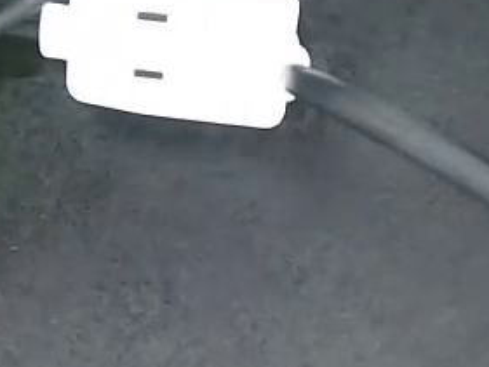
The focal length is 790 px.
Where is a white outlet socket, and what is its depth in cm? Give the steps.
Position in the image: (174, 46)
Opposite edges: (39, 30), (311, 62)
Span in pixels = √((311 − 39)² + (62 − 30)²) = 274 px
Real span ≈ 6.1 cm
Distance from the camera = focal length × real span ÷ span in pixels = 790 × 6.1 ÷ 274 = 17.6 cm
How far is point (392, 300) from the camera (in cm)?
20.8
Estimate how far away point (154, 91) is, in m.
0.172
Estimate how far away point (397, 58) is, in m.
0.184
